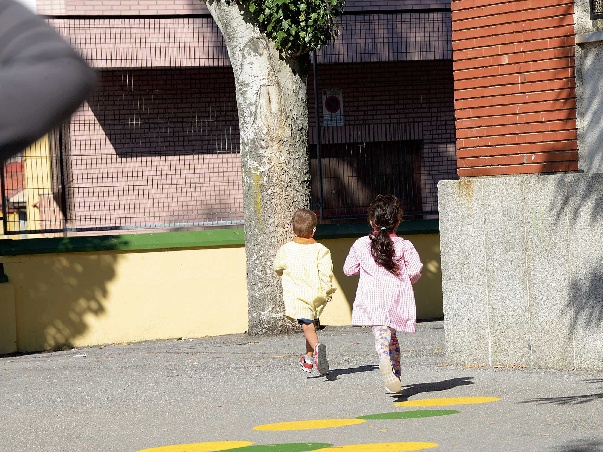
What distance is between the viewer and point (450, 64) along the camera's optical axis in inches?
1295

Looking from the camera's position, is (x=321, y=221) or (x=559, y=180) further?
(x=321, y=221)

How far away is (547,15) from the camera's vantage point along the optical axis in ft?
44.8

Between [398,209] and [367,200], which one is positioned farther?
[367,200]

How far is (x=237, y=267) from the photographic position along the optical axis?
2324 cm

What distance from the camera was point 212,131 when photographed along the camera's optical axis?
85.8ft

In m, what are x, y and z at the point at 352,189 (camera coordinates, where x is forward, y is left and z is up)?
(25.37, -0.77, 0.54)

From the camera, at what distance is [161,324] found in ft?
74.7

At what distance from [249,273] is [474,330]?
7.46m

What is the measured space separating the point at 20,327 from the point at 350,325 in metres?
5.06

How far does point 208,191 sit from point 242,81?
155 inches

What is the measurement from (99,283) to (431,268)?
557 centimetres

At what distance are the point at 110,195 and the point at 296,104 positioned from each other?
3.63 m

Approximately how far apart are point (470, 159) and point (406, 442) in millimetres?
5742

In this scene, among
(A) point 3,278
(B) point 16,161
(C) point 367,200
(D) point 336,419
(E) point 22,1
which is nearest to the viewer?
(E) point 22,1

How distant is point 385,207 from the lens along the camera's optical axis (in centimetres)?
1238

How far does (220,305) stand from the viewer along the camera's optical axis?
23163mm

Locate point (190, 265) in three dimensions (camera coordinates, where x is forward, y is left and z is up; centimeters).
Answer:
(2291, 150, -54)

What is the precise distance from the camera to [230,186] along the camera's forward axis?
24975 millimetres

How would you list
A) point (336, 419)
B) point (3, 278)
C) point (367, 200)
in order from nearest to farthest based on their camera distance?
1. point (336, 419)
2. point (3, 278)
3. point (367, 200)

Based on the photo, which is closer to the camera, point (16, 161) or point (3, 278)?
point (16, 161)

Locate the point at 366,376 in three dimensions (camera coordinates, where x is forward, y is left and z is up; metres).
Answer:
(14.42, -0.55, -1.28)

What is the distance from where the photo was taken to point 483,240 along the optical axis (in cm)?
1409
